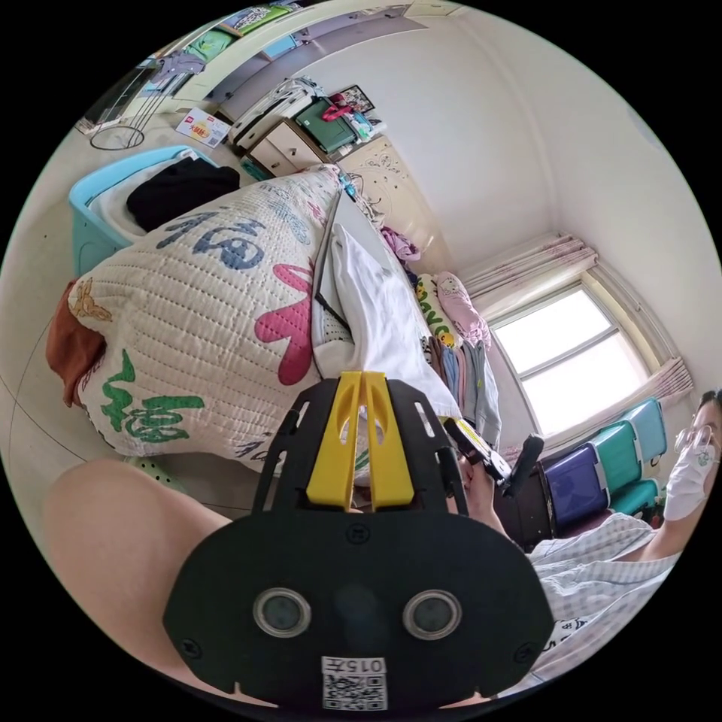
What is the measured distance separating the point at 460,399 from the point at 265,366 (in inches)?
28.41

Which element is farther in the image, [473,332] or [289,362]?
[473,332]

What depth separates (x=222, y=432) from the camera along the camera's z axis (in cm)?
17.4

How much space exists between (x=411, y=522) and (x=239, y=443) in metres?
0.206

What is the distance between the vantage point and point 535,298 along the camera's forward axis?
2.067 metres

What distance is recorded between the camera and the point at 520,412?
162.3 centimetres

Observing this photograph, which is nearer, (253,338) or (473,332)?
(253,338)

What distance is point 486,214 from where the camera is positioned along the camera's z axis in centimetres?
203.7

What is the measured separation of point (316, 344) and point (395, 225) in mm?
2547

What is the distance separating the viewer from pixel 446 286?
6.277 ft

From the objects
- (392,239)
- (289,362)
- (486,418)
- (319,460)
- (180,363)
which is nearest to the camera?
(319,460)

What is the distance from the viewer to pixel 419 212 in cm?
202.5

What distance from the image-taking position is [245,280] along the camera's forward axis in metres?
0.143

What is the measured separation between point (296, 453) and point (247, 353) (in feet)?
0.357

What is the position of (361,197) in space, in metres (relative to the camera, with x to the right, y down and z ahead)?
(-0.014, -1.485, 1.481)

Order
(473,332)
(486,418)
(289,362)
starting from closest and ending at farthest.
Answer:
1. (289,362)
2. (486,418)
3. (473,332)

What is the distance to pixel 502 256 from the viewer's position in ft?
7.791

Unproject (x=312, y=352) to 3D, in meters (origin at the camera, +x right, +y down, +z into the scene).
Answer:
(-0.047, -0.015, 0.192)

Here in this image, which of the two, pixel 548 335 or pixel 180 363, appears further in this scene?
pixel 548 335

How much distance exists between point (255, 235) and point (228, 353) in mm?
121

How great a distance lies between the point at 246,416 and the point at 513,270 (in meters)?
3.080

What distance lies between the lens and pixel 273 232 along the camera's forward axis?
20.0 centimetres

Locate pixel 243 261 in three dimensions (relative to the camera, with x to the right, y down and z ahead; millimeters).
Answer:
(-98, -88, 144)
